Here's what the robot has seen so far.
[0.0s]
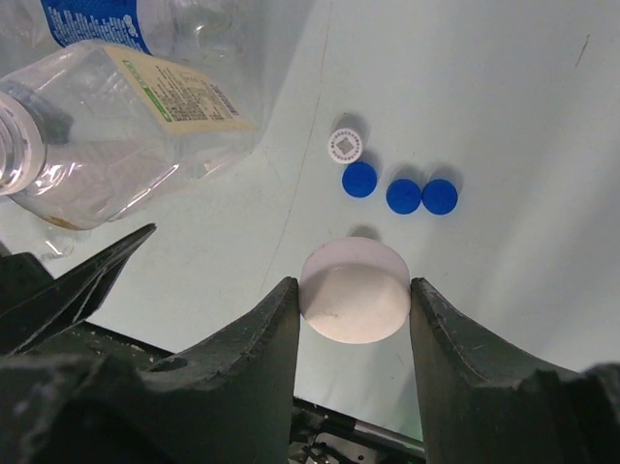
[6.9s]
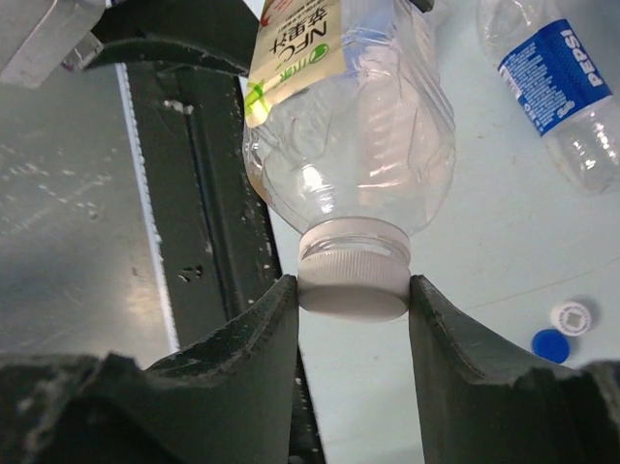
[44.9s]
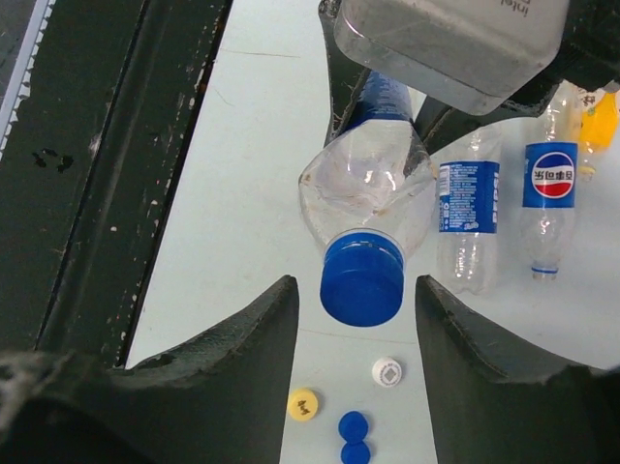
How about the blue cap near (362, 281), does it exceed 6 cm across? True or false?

False.

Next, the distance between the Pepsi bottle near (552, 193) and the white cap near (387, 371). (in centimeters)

~27.7 cm.

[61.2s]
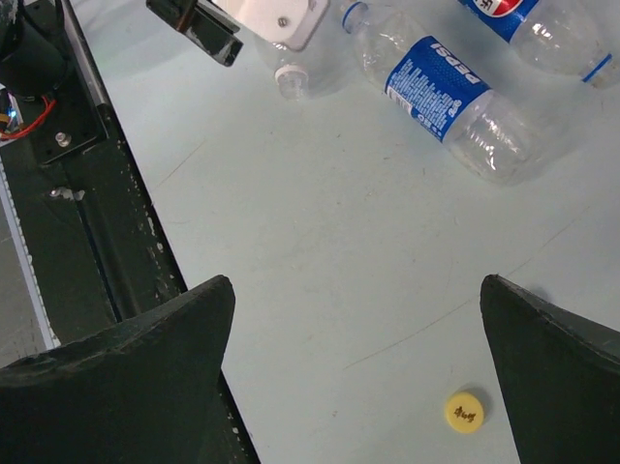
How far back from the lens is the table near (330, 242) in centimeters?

~37.9 cm.

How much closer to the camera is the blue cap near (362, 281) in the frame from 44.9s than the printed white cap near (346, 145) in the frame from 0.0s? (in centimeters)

20.2 cm.

